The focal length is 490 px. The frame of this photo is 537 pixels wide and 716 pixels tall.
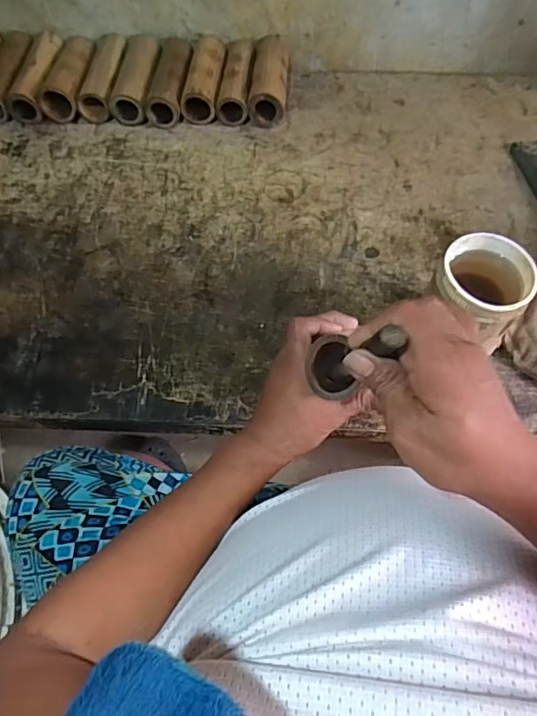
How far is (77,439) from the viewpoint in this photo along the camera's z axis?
1110 millimetres

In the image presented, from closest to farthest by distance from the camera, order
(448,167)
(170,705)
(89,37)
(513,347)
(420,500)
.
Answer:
(170,705)
(420,500)
(513,347)
(448,167)
(89,37)

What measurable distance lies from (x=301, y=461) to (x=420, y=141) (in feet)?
2.136

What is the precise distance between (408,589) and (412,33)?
881mm

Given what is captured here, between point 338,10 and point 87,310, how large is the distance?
63.7 cm

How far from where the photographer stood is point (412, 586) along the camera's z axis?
29.4 cm

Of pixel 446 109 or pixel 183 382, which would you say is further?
pixel 446 109

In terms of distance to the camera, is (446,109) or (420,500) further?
(446,109)

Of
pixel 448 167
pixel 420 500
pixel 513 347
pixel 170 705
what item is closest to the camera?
pixel 170 705

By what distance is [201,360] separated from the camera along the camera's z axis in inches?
23.81

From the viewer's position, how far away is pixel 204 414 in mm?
571

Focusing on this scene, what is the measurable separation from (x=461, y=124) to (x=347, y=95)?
0.648ft

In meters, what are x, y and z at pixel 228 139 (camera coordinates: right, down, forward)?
(-0.064, -0.351, 0.787)

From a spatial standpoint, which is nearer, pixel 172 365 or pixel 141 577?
pixel 141 577

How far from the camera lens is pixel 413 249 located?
67.0 cm

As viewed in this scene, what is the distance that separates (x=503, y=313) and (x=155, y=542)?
1.292 feet

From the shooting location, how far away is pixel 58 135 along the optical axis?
80.1 cm

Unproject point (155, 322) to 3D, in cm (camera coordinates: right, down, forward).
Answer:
(-14.4, -4.6, 63.1)

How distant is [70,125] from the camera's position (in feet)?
2.655

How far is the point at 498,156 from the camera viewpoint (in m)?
0.765

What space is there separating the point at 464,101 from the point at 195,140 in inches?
18.26

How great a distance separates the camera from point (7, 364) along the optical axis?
613 millimetres

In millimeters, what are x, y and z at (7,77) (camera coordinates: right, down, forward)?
(-426, -458, 799)
